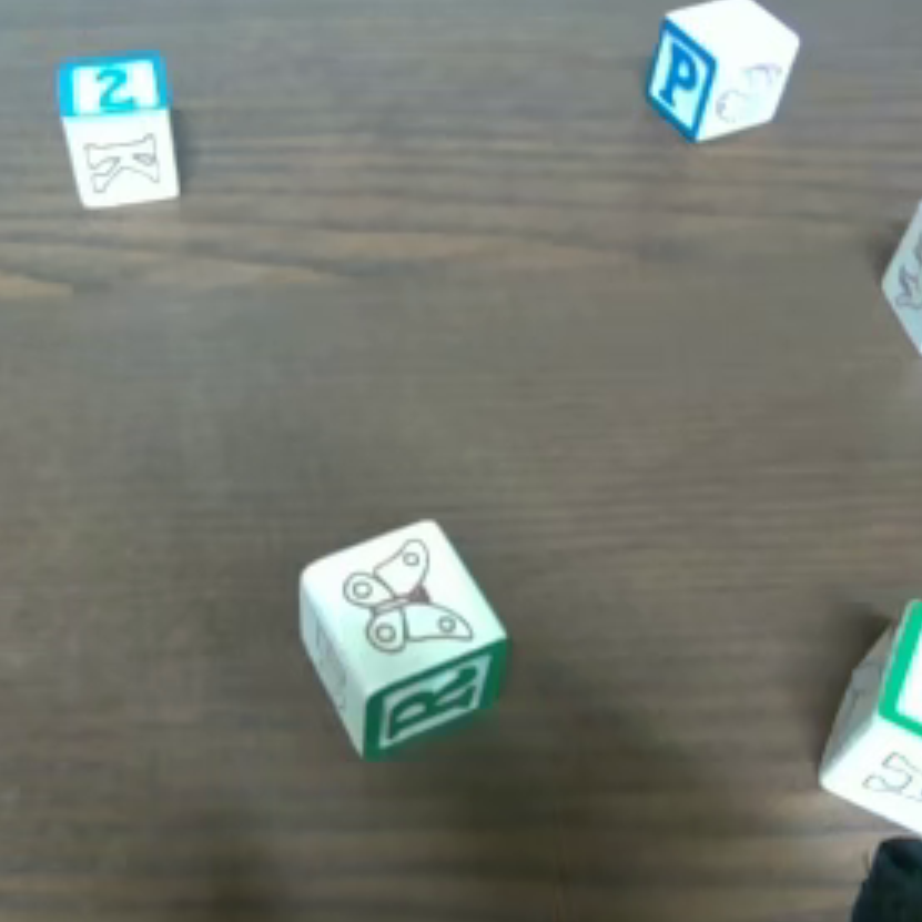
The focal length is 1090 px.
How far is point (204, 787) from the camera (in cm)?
21.3
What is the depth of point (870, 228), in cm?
31.7
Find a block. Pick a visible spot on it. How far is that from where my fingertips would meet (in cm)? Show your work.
Where the fingertips would meet: pixel (335, 894), depth ≈ 9.5 cm
Block: pixel (401, 627), depth ≈ 20.0 cm
Forward = object depth - fingertip depth = 20.0 - 9.5 = 10.5 cm
Right of the fingertips ≈ 1.1 cm
Down from the fingertips ≈ -1.2 cm
Straight-line distance = sqrt(forward^2 + right^2 + down^2) = sqrt(10.5^2 + 1.1^2 + (-1.2)^2) = 10.6 cm
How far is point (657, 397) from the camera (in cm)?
27.5
